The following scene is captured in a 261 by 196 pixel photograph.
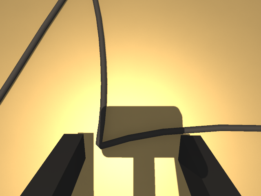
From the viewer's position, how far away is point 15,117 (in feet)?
0.430

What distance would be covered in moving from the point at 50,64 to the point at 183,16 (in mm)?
114

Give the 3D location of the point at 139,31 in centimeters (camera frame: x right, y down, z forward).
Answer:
(0.7, -5.4, 14.4)

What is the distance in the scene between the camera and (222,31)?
0.469 ft

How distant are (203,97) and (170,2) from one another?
0.084 meters

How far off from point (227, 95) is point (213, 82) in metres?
0.013

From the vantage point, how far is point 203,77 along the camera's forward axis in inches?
5.32

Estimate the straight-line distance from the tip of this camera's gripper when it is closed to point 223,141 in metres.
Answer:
0.066

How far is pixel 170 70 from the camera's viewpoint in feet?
0.449

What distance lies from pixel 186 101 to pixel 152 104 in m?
0.025

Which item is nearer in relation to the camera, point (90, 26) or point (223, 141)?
point (223, 141)

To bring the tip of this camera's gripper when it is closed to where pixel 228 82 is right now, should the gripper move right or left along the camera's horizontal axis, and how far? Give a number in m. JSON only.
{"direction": "right", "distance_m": 0.073}

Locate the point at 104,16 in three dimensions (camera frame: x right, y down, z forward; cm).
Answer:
(-2.1, -6.8, 14.7)

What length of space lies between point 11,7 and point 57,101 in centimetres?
9.3

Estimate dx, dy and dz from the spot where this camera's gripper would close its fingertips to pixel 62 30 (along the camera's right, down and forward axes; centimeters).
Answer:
(-5.6, -8.4, 3.8)

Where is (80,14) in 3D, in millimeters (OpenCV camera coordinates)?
(-41, -70, 148)

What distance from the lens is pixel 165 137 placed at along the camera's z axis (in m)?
0.126

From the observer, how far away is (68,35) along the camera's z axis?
14.4 centimetres

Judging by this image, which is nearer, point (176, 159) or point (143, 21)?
point (176, 159)

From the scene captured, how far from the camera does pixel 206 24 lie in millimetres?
144

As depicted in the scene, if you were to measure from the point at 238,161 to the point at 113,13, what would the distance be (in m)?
0.146

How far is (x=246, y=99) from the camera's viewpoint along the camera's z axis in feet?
0.430

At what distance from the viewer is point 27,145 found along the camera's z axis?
127 mm
